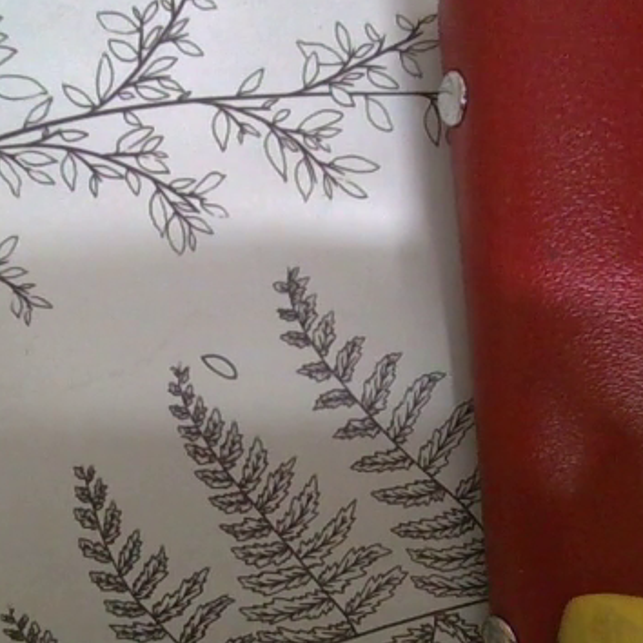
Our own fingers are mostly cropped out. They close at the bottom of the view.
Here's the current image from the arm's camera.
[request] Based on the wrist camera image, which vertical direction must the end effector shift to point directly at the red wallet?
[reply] Up.
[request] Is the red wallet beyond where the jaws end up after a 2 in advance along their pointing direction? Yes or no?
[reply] No.
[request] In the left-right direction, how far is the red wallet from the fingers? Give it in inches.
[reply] Right: 1.7 in.
